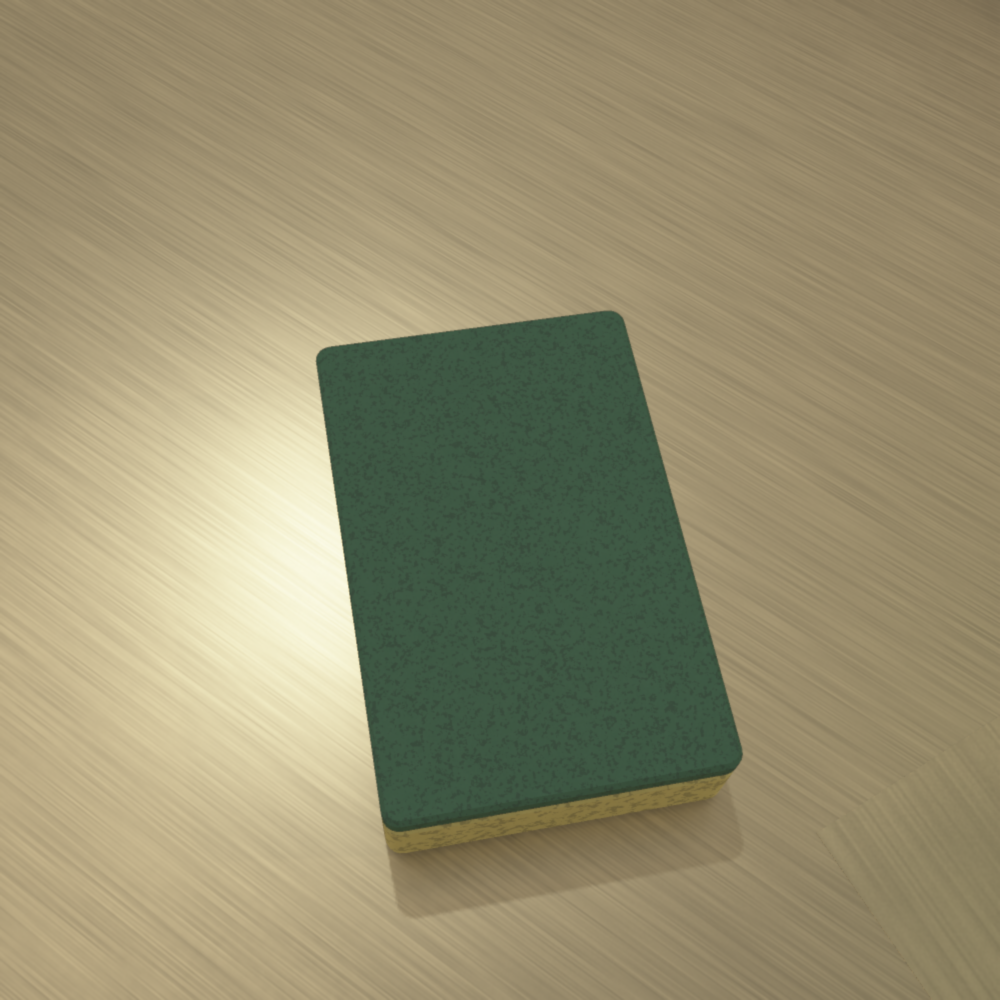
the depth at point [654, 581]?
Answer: 27.7 centimeters
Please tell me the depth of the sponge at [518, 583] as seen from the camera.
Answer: 27.5 centimeters
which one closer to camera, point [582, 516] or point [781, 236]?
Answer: point [582, 516]
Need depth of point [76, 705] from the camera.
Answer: 28.6 centimeters
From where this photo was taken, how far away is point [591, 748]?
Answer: 25.9 centimeters
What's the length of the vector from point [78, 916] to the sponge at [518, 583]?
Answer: 11.4 centimeters
